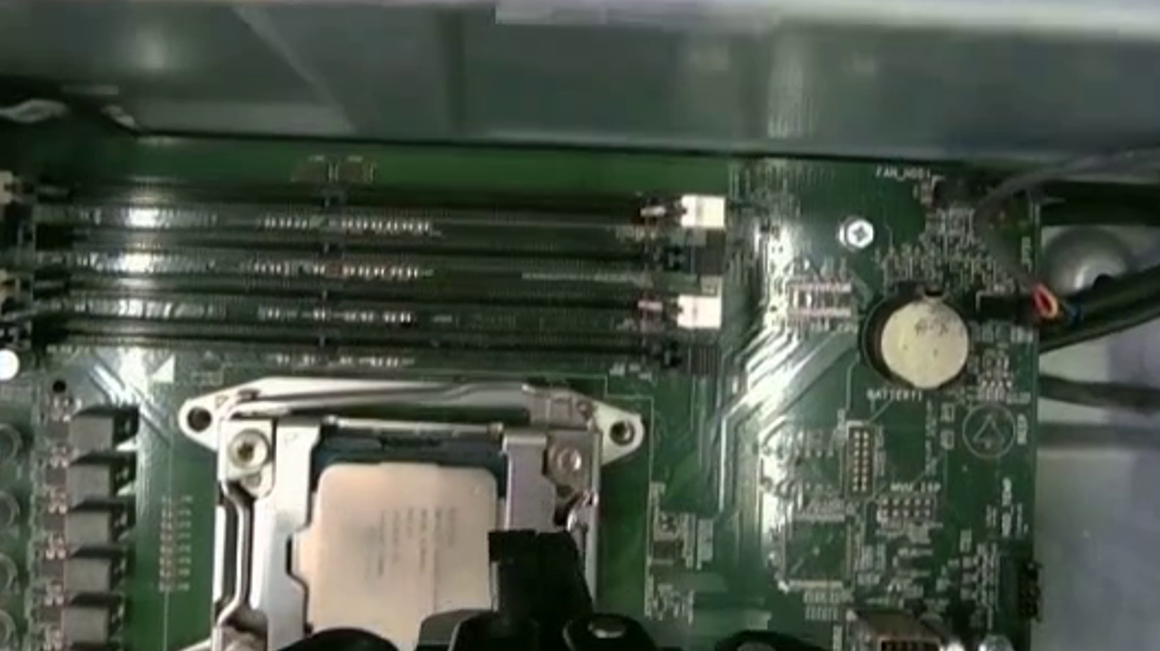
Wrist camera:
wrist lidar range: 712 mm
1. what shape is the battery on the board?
Round, like a coin.
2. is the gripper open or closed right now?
I can't tell for sure, since only the top of the black tooling shows at the bottom edge.
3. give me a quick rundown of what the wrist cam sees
It's looking at a green circuit board inside a metal chassis, with a processor in a metal socket frame and a row of long dark slots above it. There's a coin cell and some cabling on the right, and black tooling pokes in at the bottom.
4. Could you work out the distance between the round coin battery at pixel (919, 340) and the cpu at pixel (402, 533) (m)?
0.12
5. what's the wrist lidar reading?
712 mm
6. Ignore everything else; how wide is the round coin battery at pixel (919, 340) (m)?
0.02
